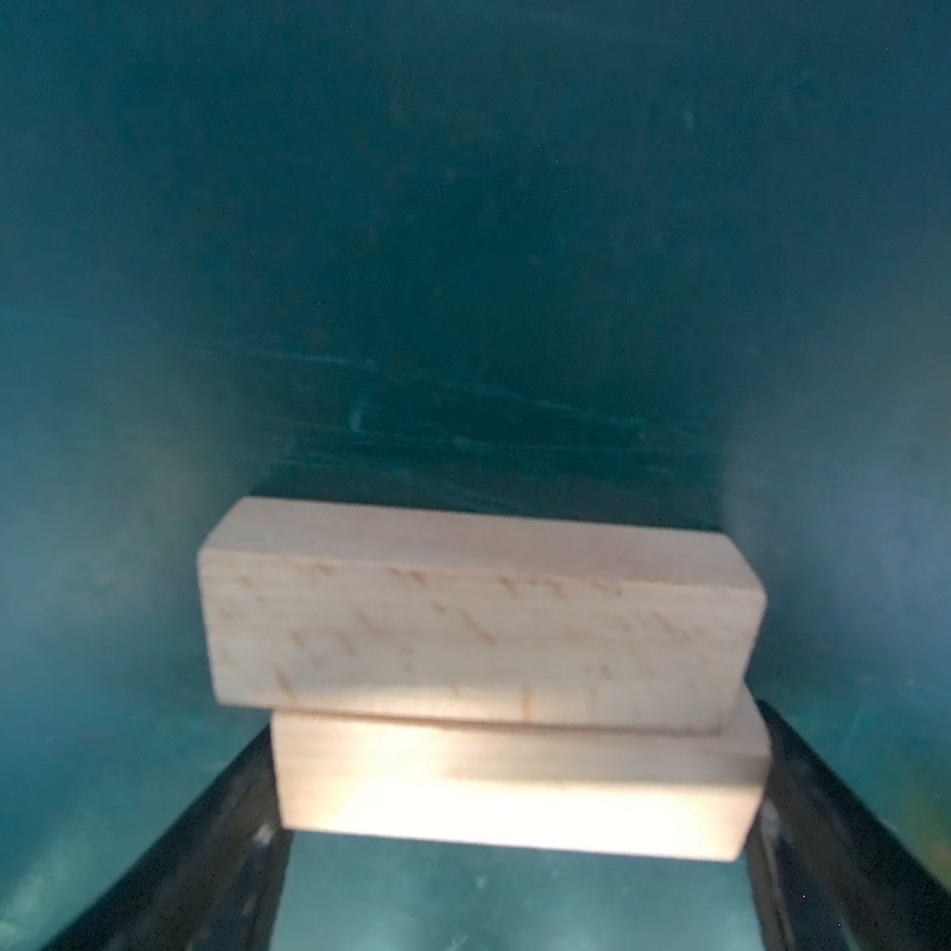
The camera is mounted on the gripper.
- How long is the plank located at (387, 612), measured along its longest visible side (mm)? Format: JSON
- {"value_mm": 73}
- How far into the scene is the plank located at (387, 612), counting from the camera (mm)? Format: JSON
- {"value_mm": 70}
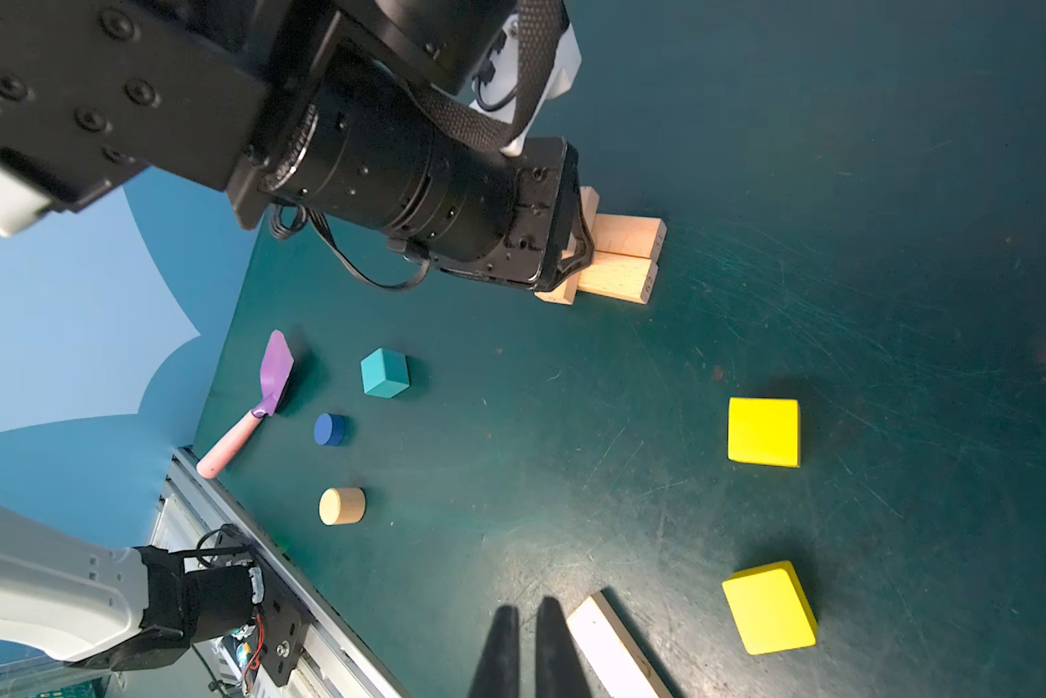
- How far into the scene is the tan cylinder, counting from the camera (mm)? Format: JSON
- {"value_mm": 400}
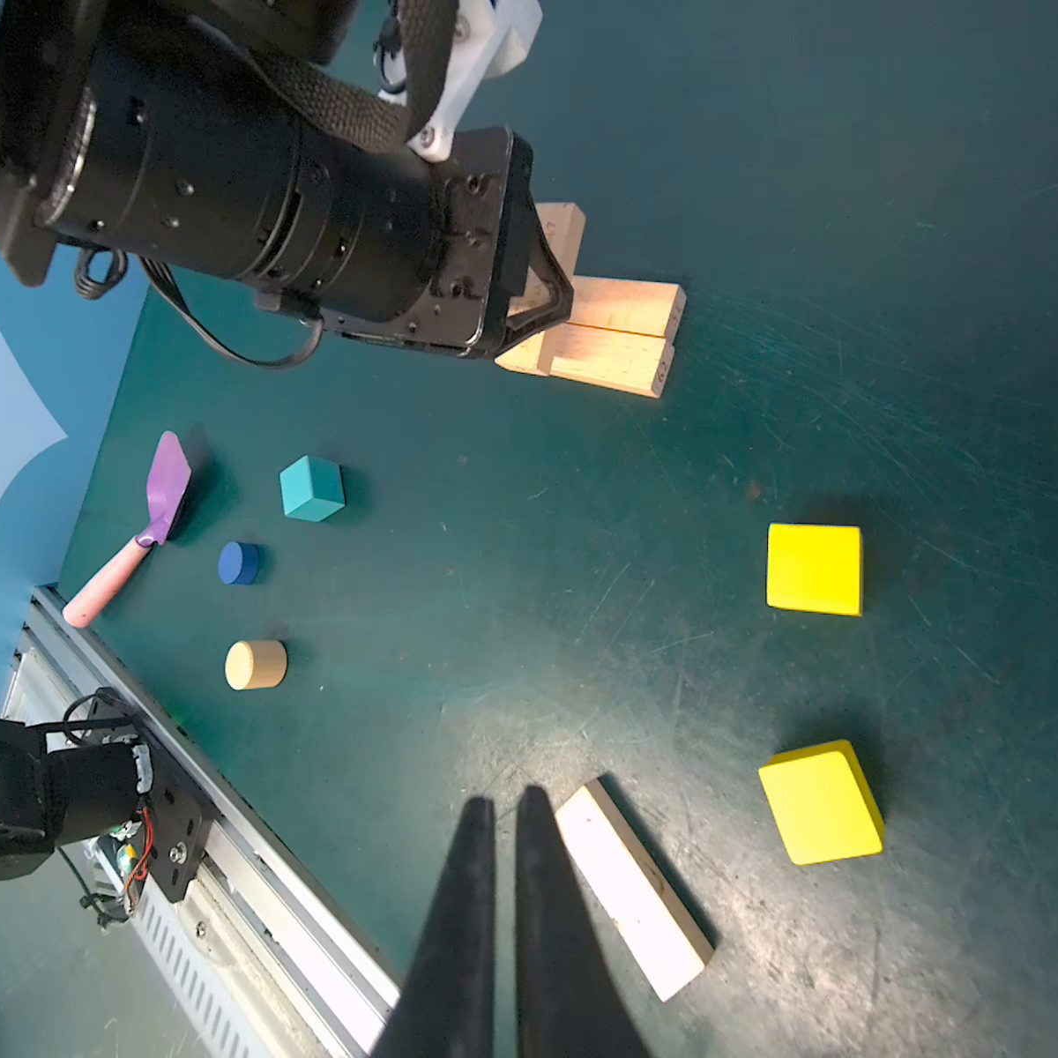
- How far into the scene is the tan cylinder, counting from the camera (mm)? Format: JSON
- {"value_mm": 401}
